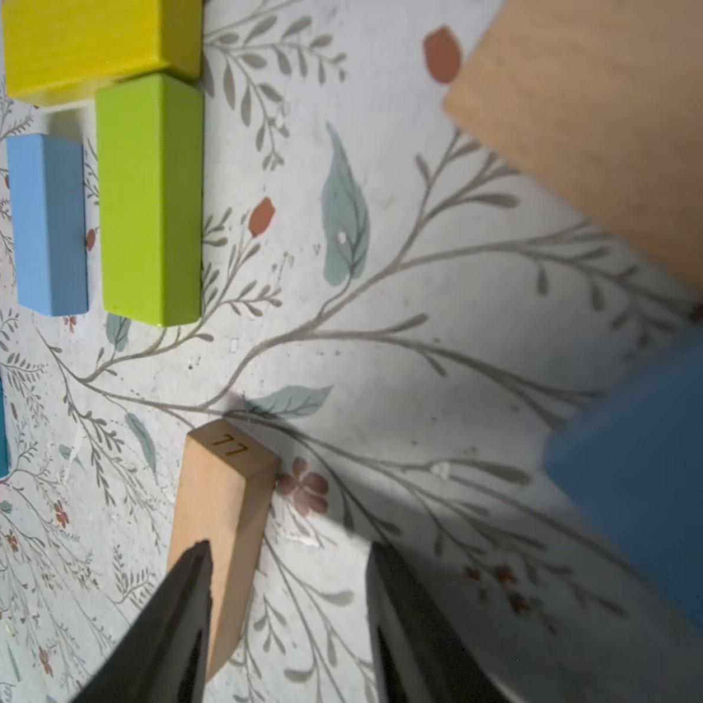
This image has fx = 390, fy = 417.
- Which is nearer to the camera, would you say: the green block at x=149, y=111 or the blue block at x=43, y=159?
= green block
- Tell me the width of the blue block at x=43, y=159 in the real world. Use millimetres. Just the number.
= 29
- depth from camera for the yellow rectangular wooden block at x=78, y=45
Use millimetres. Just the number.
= 115
